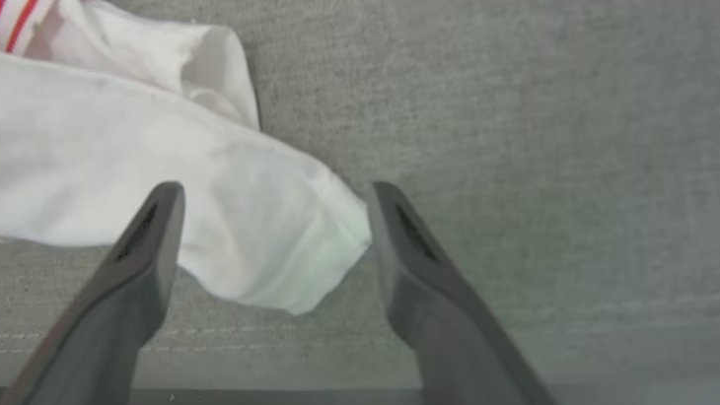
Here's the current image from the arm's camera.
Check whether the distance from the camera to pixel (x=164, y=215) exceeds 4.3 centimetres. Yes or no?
yes
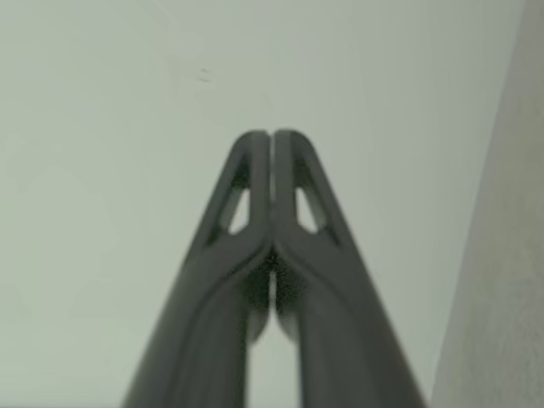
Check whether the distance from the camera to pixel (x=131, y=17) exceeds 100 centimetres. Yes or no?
no
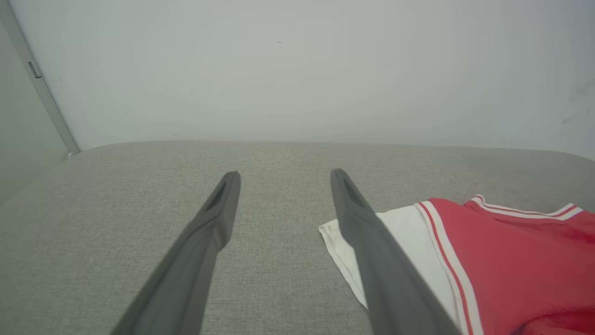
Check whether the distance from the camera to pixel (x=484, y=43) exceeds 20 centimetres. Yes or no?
yes
